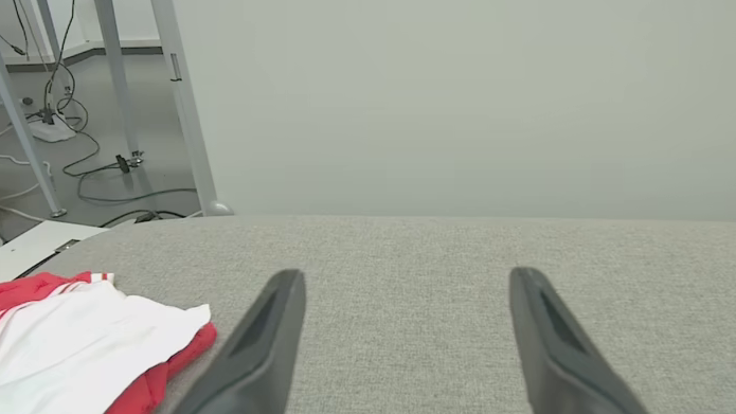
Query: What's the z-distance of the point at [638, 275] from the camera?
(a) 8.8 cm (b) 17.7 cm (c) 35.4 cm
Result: c
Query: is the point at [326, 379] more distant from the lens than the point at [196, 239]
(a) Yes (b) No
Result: b
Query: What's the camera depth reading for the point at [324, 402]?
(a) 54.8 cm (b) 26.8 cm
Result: b
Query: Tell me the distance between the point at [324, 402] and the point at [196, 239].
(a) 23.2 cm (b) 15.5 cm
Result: a
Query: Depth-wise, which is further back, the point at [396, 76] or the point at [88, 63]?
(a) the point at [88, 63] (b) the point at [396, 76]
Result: a
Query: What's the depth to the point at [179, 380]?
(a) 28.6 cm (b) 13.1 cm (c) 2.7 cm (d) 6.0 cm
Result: a
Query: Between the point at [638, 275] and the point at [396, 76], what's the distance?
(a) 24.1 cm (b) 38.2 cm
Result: b
